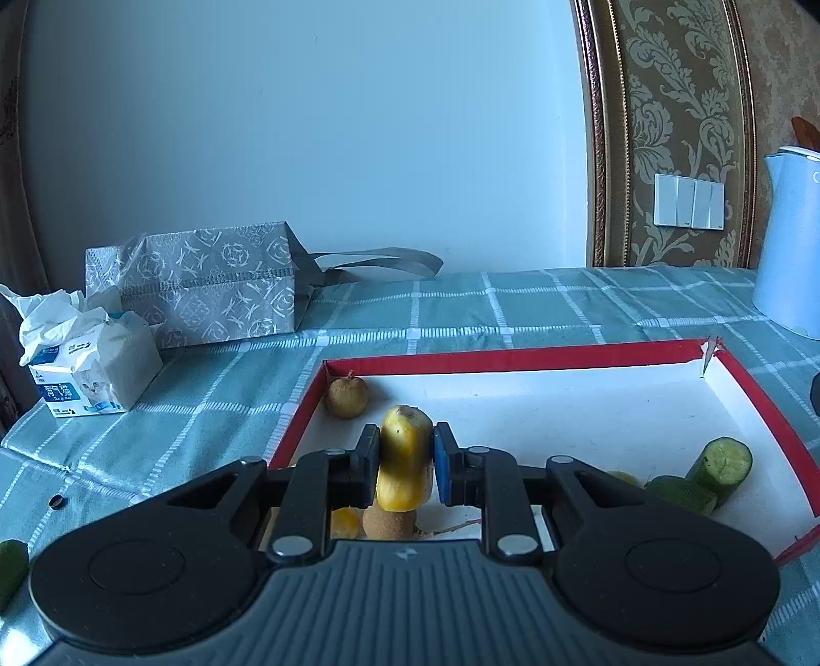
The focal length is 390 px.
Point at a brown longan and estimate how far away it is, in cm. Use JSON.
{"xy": [347, 397], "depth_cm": 25.9}
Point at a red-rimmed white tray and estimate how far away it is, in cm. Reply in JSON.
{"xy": [513, 353], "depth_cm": 26.8}
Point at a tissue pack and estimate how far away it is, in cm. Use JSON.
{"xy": [87, 368], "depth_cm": 25.9}
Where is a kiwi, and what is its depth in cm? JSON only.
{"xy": [388, 523], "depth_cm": 16.4}
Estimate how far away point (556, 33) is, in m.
0.45
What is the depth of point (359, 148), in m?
0.58
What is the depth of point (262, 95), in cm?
53.5
